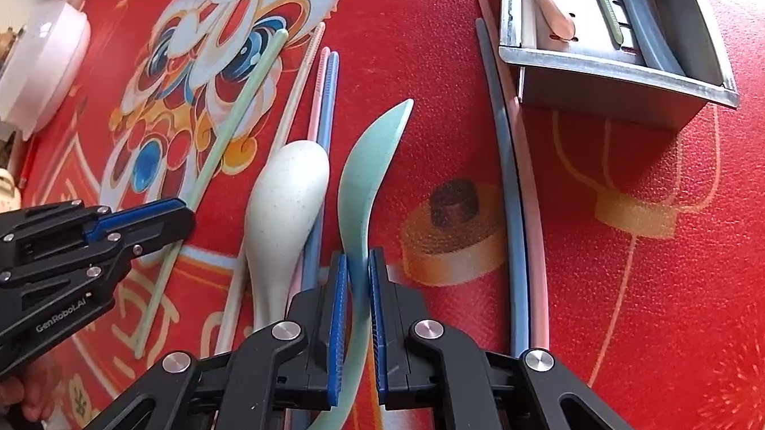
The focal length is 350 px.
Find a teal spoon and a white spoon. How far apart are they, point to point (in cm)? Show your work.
Teal spoon: at (369, 157), depth ~ 12.9 cm
White spoon: at (287, 193), depth ~ 14.2 cm
Difference across the image ~ 3.6 cm
Depth difference = 14.2 - 12.9 = 1.3 cm
Distance = sqrt(difference across the image**2 + depth difference**2) = sqrt(3.6**2 + 1.3**2) = 3.8 cm
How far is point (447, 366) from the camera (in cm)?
6.4
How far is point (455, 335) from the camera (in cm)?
7.4
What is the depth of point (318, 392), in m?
0.06
